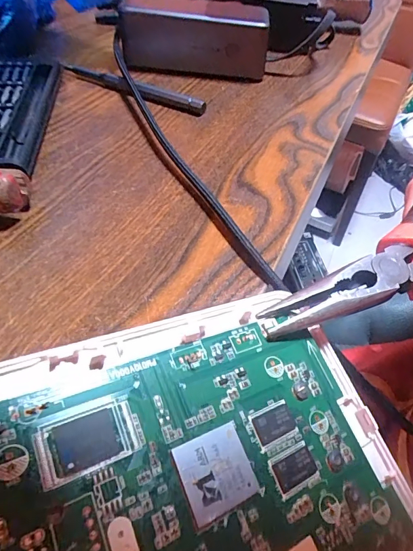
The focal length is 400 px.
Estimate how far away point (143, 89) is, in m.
0.325
